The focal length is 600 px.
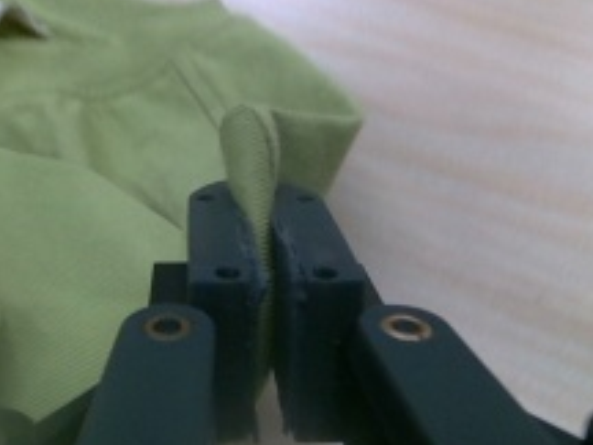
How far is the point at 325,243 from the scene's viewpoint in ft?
0.289

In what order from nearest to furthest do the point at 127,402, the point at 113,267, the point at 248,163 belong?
the point at 127,402 < the point at 248,163 < the point at 113,267

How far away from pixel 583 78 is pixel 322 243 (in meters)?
0.132

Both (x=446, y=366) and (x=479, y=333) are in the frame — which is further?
(x=479, y=333)

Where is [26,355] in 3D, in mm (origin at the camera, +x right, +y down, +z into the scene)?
(-59, 29, 124)

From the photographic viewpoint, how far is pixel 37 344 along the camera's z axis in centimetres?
12.6

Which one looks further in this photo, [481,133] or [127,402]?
[481,133]

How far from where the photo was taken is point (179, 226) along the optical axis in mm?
152

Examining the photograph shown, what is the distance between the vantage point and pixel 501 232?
0.158m

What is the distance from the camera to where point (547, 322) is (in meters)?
0.146

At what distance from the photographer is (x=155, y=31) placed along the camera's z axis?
192mm

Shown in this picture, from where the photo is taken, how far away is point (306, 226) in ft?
0.307

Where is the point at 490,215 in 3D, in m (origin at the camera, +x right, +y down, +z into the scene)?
(0.048, -0.002, 0.161)

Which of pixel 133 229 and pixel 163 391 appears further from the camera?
pixel 133 229

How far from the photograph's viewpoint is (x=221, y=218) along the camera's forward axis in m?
0.095

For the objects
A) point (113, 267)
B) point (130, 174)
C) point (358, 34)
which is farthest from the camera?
point (358, 34)

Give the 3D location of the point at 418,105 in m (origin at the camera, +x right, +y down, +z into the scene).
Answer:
(0.035, -0.034, 0.181)

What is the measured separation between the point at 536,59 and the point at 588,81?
0.015 m

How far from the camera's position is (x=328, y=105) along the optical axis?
17.7cm

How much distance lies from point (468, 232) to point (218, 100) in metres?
0.079

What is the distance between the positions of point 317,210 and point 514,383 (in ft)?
0.224

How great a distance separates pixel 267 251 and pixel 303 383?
0.022 metres

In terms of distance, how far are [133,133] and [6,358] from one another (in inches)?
2.99
